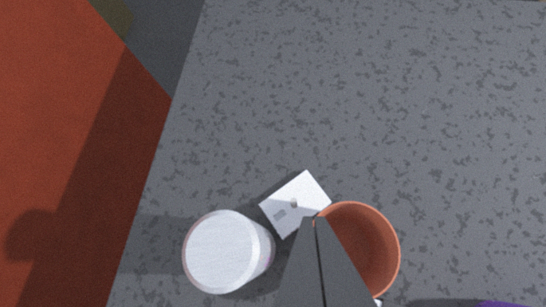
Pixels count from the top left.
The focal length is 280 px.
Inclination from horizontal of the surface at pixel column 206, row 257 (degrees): 0 deg
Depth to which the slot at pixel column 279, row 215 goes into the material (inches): 0.2 in
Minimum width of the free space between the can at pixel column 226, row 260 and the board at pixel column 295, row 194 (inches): 0.3 in
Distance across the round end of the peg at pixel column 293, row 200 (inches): 0.3 in
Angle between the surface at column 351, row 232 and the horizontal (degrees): 0 deg
